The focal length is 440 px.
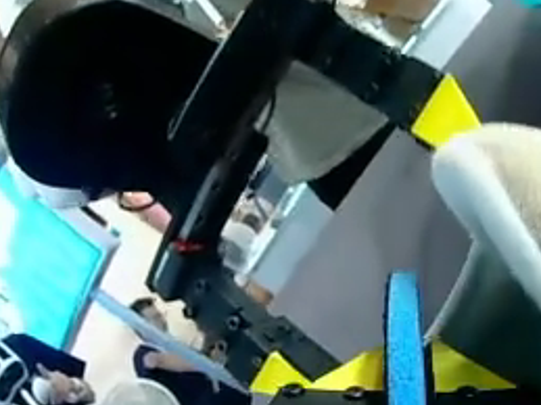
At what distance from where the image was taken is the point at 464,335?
97mm

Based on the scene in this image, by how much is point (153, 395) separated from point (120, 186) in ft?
5.19

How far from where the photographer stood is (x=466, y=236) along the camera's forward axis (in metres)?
0.29

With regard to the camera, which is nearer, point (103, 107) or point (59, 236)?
point (103, 107)

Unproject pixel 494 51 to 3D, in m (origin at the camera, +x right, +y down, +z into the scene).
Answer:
(0.277, -0.197, 0.485)

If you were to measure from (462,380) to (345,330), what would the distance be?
0.34 meters

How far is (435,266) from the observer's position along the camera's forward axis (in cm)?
31.4

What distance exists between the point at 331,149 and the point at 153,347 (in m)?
1.64

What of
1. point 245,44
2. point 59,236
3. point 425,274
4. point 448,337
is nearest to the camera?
point 448,337

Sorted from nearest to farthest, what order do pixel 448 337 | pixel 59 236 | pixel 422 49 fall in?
pixel 448 337
pixel 422 49
pixel 59 236

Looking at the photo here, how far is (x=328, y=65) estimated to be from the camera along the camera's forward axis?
143mm

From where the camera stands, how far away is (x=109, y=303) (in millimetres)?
1434

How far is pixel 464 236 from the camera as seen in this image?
0.975ft

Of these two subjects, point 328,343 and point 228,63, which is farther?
point 328,343

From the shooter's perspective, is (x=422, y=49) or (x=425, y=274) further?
(x=422, y=49)

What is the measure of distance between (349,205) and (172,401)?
4.024 ft

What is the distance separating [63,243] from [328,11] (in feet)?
4.63

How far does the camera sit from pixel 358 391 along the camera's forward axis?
0.09m

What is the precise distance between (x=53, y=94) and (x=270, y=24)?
0.08 meters

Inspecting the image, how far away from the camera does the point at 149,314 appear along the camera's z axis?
86.16 inches

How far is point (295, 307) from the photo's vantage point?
2.146 ft

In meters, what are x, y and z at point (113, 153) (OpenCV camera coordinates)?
(-0.057, -0.016, 0.150)

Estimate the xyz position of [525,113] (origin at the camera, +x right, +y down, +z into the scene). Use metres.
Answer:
(0.206, -0.074, 0.312)
